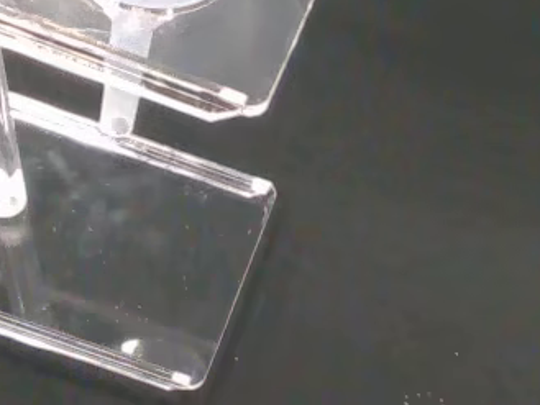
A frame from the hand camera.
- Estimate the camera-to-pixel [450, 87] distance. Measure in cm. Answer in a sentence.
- In this image, the depth of pixel [450, 87] is roughly 46.6 cm.
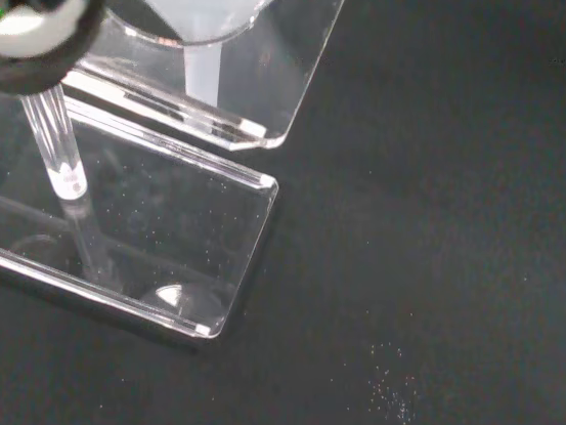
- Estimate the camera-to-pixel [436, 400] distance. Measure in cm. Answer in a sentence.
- In this image, the depth of pixel [436, 400] is roughly 31.5 cm.
